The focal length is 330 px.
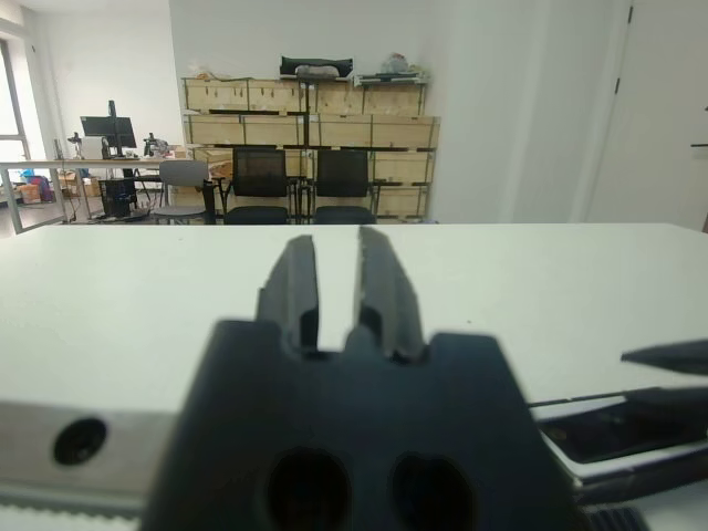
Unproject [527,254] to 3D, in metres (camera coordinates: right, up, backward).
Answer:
(0.303, 0.019, -0.514)

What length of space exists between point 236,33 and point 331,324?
3.55 metres

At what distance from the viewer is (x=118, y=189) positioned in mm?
3284

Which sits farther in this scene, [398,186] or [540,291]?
[398,186]

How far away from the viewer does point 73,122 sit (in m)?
3.65

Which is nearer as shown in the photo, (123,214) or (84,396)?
(84,396)

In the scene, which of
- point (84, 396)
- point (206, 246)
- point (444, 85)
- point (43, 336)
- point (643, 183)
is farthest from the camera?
point (444, 85)

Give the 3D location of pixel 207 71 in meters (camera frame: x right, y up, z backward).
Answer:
(-1.193, 1.841, -3.057)

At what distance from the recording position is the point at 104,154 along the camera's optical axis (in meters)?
3.13

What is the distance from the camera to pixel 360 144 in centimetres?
297.0

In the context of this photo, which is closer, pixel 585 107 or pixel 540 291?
pixel 540 291

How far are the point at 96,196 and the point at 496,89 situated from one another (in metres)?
3.93

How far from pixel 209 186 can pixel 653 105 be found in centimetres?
294.3

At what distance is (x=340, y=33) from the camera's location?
2924 millimetres

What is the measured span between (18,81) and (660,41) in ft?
18.78

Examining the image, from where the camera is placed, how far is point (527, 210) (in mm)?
2646

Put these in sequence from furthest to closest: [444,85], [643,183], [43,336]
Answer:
[444,85], [643,183], [43,336]

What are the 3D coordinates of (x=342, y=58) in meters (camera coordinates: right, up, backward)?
(0.071, 1.916, -2.984)

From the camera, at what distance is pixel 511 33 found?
2.33m

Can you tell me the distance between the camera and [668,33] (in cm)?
184.9

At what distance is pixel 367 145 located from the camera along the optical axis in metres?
2.97

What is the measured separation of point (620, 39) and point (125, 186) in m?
4.32

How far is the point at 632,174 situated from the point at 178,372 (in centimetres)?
295.0
